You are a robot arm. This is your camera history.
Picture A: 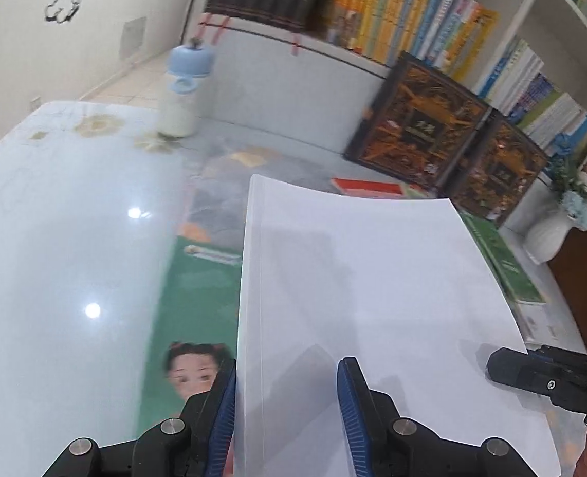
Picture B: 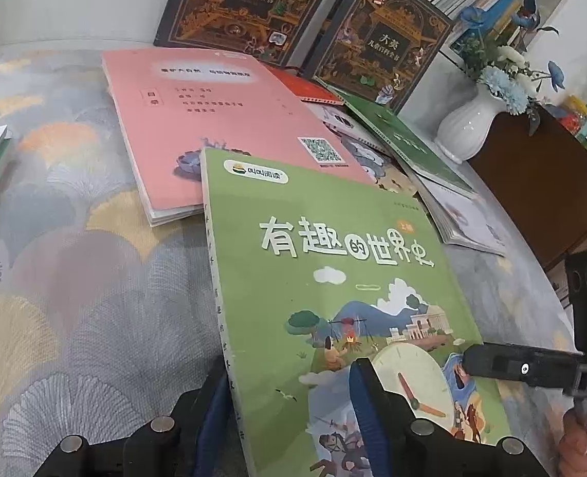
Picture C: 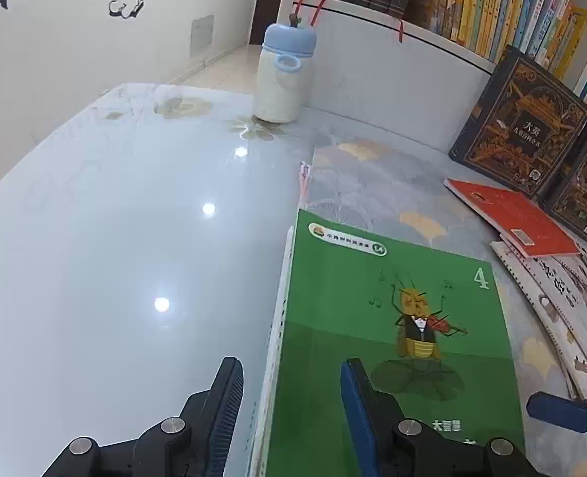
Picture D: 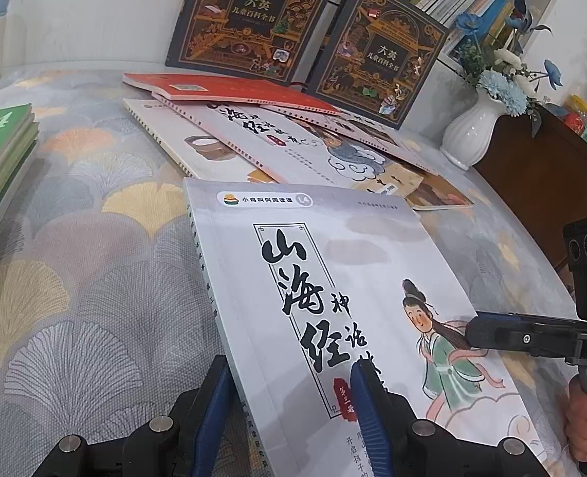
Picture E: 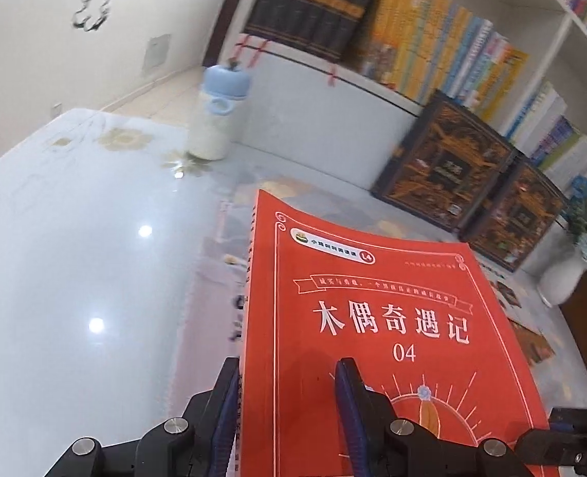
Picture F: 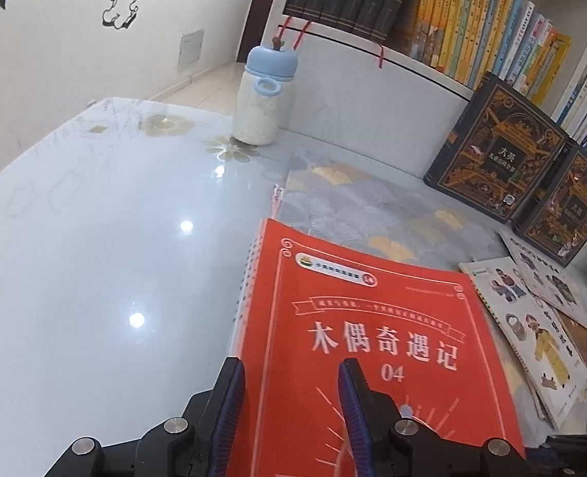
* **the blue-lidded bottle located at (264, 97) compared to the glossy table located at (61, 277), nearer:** The glossy table
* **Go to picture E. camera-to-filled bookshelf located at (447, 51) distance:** 45 centimetres
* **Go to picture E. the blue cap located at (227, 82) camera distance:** 38 centimetres
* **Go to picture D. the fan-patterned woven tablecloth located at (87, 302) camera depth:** 11 centimetres
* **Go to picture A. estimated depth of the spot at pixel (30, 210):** 26 centimetres
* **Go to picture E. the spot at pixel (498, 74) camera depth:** 46 centimetres
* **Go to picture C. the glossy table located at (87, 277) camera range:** 20 centimetres
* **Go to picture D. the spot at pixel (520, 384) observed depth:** 17 centimetres
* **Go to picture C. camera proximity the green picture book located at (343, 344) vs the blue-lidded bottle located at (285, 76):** The green picture book
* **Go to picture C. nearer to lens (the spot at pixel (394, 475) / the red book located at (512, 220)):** The spot at pixel (394, 475)
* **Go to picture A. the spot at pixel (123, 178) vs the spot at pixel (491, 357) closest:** The spot at pixel (491, 357)
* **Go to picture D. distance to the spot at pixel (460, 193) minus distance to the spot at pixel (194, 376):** 28 centimetres
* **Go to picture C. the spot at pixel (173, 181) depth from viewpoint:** 29 centimetres
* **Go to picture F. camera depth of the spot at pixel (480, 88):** 39 centimetres
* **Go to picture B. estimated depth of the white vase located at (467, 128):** 52 centimetres
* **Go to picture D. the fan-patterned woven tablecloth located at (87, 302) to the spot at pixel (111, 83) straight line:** 31 centimetres
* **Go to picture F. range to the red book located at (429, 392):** 14 centimetres
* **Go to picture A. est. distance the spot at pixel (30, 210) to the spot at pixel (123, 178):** 12 centimetres
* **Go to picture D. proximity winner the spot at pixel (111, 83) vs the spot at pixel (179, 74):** The spot at pixel (111, 83)
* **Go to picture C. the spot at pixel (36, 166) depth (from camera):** 28 centimetres
